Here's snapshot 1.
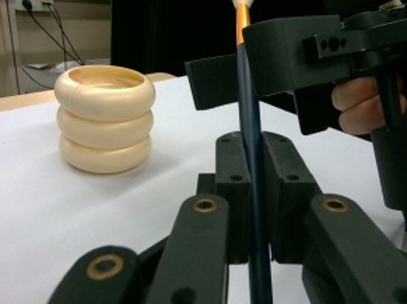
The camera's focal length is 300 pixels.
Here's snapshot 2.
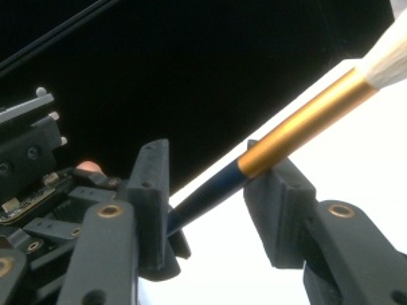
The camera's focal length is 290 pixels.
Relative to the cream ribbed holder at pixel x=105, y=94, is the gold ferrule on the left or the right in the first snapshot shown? Right.
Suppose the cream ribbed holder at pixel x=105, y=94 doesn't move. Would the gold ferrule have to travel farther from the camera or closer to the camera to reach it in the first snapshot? Farther.
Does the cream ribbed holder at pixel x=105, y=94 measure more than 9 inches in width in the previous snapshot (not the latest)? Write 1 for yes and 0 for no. 0
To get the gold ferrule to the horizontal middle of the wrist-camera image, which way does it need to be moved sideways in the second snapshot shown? Left.
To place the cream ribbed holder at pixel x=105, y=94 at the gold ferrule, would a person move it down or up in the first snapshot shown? Up.
